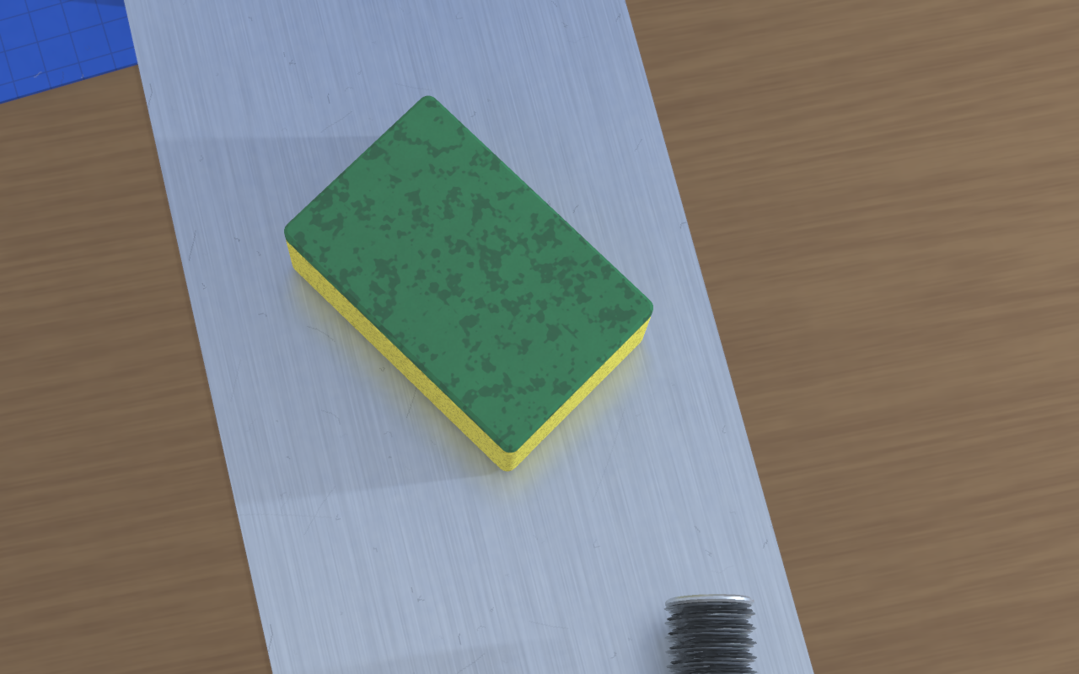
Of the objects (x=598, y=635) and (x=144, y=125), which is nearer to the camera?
(x=598, y=635)

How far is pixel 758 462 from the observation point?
887 millimetres

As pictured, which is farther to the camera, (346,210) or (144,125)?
(144,125)

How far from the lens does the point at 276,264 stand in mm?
643

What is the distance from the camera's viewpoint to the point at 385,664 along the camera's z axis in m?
0.615

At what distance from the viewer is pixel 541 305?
606 millimetres

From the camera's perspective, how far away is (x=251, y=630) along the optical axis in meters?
0.861

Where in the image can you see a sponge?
[468,282]

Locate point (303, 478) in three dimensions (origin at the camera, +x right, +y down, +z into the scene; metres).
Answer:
(-0.070, 0.042, 0.627)

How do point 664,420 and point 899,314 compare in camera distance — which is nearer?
point 664,420

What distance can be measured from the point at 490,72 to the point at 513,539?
0.147 metres

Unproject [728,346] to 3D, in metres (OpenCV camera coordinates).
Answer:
(0.081, 0.004, 0.899)

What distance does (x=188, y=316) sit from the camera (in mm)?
892

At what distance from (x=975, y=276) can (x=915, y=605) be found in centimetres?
14.6

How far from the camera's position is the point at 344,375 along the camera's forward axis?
2.084 ft

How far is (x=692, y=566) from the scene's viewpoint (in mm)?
625

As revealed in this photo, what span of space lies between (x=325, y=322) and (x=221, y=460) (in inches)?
10.02

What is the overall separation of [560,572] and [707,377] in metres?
0.075
